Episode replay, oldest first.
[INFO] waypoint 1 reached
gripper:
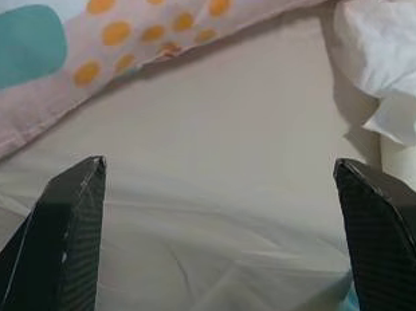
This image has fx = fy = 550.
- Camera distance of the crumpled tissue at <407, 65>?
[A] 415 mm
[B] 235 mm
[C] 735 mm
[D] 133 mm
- [A]
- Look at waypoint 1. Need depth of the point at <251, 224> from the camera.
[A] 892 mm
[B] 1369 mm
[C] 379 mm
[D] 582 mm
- [C]
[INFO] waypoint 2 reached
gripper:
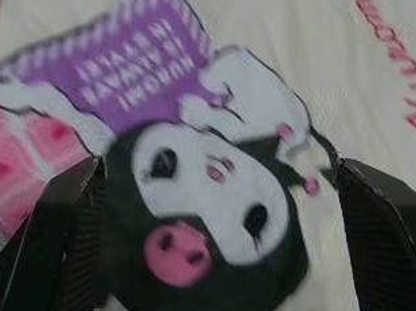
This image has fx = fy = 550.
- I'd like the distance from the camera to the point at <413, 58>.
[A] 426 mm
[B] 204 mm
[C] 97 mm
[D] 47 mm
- [A]
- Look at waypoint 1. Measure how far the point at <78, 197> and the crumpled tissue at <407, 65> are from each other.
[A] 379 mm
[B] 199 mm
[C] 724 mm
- [A]
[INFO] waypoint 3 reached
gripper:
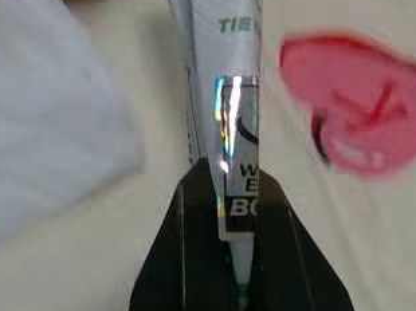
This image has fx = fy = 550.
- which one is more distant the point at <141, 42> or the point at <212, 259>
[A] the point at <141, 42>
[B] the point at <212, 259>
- [A]
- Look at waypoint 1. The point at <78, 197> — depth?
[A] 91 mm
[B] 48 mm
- [A]
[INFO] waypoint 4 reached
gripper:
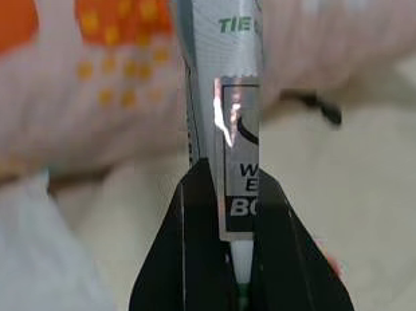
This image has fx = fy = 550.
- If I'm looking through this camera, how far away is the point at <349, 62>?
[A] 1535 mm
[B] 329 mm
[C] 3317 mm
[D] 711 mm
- [B]
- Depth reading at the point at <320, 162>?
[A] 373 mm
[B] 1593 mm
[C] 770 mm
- [A]
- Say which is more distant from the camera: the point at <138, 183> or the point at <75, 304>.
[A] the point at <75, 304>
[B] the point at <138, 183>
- [B]
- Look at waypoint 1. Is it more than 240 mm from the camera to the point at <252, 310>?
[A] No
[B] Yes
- [B]
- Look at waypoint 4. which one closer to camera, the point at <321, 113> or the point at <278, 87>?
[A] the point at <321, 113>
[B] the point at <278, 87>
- [B]
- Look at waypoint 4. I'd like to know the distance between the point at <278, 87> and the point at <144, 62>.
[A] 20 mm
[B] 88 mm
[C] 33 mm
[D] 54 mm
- [B]
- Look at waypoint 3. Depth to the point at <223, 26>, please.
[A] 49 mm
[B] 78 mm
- [B]
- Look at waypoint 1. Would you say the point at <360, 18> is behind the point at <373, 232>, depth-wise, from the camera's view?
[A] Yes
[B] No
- [A]
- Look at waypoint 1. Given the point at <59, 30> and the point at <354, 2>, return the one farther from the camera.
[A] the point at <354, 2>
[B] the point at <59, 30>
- [A]
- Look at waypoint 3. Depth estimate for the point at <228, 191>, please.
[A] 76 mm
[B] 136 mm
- [A]
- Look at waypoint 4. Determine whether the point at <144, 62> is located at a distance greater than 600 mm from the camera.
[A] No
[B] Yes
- [A]
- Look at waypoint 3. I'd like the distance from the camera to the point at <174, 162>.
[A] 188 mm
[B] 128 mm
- [A]
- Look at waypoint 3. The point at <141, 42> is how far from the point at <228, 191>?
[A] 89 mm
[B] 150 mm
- [B]
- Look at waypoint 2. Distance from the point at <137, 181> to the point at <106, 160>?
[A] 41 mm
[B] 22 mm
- [B]
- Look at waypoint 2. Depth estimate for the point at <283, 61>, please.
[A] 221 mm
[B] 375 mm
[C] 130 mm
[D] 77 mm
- [B]
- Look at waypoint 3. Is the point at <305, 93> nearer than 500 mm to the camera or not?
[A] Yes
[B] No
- [A]
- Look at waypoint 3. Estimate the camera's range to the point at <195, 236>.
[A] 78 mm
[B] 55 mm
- [A]
